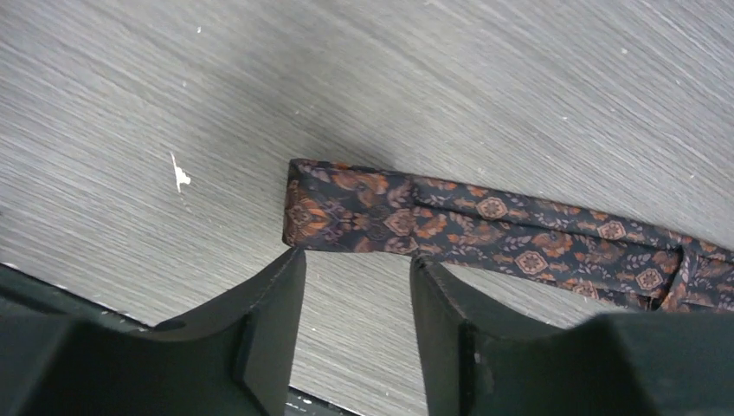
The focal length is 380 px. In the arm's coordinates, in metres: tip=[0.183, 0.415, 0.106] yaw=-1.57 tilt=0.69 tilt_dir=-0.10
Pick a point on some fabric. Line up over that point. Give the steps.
Fabric: pixel (360, 210)
Where the gripper would land: (348, 230)
Offset right in the image ≈ 0.006 m
Offset up in the image ≈ 0.011 m
Image right, in the arm's axes = (cos(yaw), sin(yaw)) = (cos(-1.57), sin(-1.57)) = (0.001, -1.000)
Image up, in the arm's axes = (-sin(yaw), cos(yaw)) = (1.000, 0.001)
Move = offset right × image right + offset up × image up = 0.006 × (0.001, -1.000) + 0.011 × (1.000, 0.001) = (0.011, -0.006) m
Goal = tip + move = (0.183, 0.415) + (0.011, -0.006) = (0.194, 0.409) m
Distance to move = √(0.011² + (-0.006)²) = 0.013 m
Lined up already (within 0.02 m)? 0.013 < 0.02, so yes
